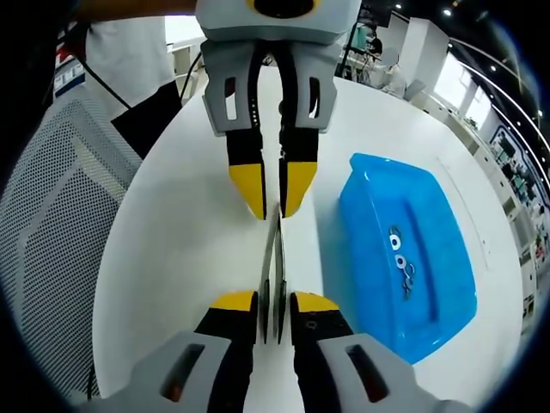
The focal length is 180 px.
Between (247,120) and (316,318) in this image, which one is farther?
(247,120)

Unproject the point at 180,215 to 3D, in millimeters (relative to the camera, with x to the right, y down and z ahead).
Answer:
(-90, 5, 152)

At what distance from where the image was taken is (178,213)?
0.153m

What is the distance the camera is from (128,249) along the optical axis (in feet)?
0.407

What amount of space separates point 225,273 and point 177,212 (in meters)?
0.075

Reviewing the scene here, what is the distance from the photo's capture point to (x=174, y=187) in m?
0.170

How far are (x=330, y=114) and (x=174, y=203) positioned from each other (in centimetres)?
15.7

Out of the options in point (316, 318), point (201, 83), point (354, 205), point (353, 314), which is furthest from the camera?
point (201, 83)

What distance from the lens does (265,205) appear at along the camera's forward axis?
129 millimetres

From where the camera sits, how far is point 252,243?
14.6 cm

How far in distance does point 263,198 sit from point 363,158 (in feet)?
0.310

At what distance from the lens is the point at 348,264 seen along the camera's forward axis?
5.62 inches

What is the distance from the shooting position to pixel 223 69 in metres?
0.079

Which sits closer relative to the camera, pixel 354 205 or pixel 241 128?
pixel 241 128

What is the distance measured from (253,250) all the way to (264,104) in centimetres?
27.5

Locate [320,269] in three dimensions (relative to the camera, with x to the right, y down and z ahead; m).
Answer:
(0.035, 0.048, 0.139)

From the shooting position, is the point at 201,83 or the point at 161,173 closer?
the point at 161,173

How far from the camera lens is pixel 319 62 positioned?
0.266ft

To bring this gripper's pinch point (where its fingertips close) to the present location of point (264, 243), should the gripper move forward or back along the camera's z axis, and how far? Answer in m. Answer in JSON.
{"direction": "forward", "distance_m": 0.021}

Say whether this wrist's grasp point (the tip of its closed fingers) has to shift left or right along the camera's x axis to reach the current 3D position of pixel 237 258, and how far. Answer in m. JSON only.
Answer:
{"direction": "left", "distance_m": 0.035}

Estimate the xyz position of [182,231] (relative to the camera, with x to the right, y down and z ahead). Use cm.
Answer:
(-8.3, 1.9, 14.4)

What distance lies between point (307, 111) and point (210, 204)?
4.62 inches

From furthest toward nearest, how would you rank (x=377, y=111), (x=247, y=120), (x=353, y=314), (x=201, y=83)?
(x=201, y=83) → (x=377, y=111) → (x=353, y=314) → (x=247, y=120)

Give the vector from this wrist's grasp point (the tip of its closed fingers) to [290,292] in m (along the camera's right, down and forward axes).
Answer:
(0.006, 0.000, 0.001)

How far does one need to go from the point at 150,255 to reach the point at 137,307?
48mm

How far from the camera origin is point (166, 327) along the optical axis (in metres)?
0.096

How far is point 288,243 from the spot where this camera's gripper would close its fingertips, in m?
0.041
